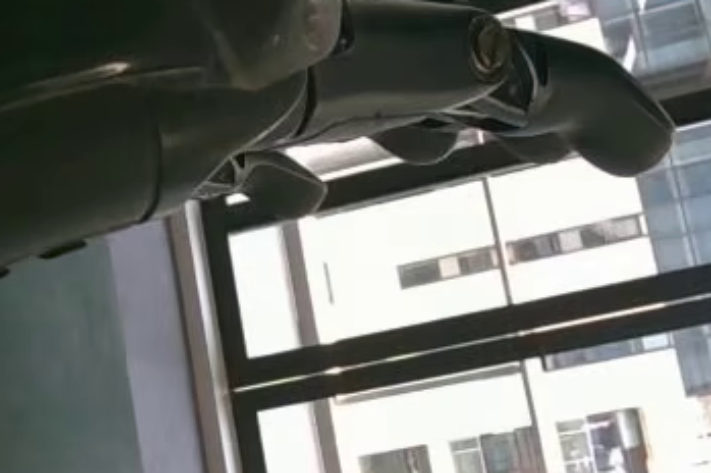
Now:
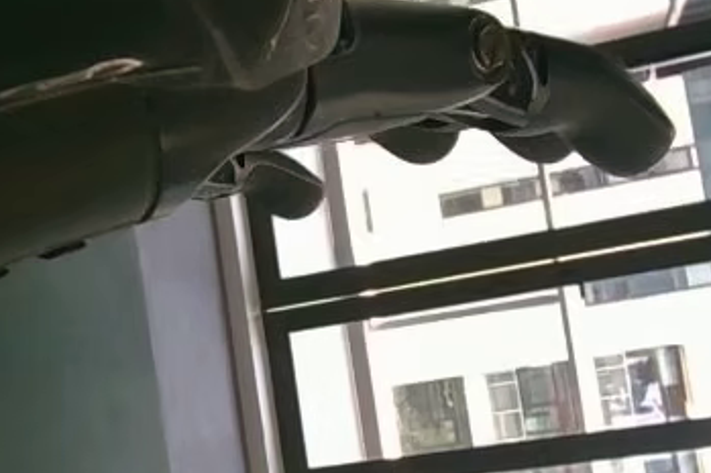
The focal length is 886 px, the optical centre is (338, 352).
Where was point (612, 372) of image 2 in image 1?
[574, 436]
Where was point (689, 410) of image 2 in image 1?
[651, 471]
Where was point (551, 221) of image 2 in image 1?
[509, 293]
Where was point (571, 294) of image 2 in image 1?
[532, 364]
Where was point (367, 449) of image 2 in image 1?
out of view
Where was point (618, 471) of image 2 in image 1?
out of view
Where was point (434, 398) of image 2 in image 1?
[399, 467]
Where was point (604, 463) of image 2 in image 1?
out of view
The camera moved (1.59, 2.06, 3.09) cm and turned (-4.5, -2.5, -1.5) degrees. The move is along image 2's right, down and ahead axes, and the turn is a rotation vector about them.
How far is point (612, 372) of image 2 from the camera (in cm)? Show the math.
Same point in image 1: (574, 436)
Lens distortion: small
Corrected for the turn = (574, 436) rotated by (4.5, 2.5, 1.5) degrees = (613, 373)
Parallax in x = 613 − 612 = 1 px, too small to triangulate
Depth ≈ 287.9 cm
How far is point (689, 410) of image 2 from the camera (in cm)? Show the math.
Same point in image 1: (651, 471)
Lens distortion: small
Corrected for the turn = (651, 471) rotated by (4.5, 2.5, 1.5) degrees = (690, 411)
Parallax in x = 690 − 689 = 1 px, too small to triangulate
Depth ≈ 278.2 cm
